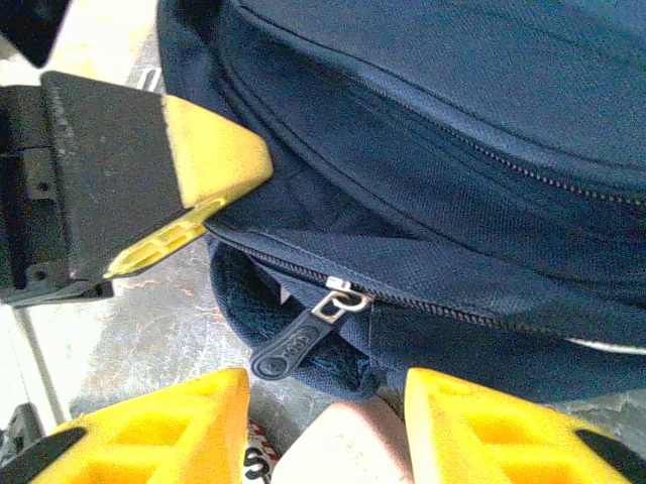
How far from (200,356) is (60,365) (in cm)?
23.0

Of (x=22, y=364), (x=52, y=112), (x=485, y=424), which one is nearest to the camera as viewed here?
(x=485, y=424)

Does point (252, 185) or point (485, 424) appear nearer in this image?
point (485, 424)

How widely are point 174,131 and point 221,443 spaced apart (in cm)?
8.7

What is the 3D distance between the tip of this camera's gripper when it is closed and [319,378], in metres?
0.054

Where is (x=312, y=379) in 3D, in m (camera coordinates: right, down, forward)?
(-0.005, 0.052, 0.145)

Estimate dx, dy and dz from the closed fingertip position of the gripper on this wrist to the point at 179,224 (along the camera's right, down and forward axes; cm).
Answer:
(-4.6, -4.0, 2.8)

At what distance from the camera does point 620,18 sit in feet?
0.362

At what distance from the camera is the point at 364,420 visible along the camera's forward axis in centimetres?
17.1

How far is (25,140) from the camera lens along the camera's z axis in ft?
0.368

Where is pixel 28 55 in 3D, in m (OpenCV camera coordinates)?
(-0.109, -0.067, 0.143)

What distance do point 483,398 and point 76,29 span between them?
0.598 meters

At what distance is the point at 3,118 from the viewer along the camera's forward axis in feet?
0.375

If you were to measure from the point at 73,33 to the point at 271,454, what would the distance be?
53.3 centimetres

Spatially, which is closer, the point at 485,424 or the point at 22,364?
the point at 485,424

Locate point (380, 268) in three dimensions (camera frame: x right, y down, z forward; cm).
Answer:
(1.5, 0.8, 11.1)

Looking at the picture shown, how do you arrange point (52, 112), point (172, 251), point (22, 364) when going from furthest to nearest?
1. point (22, 364)
2. point (172, 251)
3. point (52, 112)

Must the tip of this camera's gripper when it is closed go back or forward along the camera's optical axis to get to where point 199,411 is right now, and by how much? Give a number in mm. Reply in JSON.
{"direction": "back", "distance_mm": 24}

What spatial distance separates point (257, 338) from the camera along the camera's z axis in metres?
0.149

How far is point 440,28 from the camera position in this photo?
12.0cm

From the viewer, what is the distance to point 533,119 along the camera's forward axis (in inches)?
4.22

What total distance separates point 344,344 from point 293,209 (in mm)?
53

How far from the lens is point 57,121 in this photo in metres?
0.112

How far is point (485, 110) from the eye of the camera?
0.360ft

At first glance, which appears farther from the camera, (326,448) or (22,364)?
(22,364)

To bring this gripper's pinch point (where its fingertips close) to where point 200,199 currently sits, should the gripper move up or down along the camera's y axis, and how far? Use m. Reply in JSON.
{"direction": "up", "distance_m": 0.047}

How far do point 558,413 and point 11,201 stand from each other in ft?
0.472
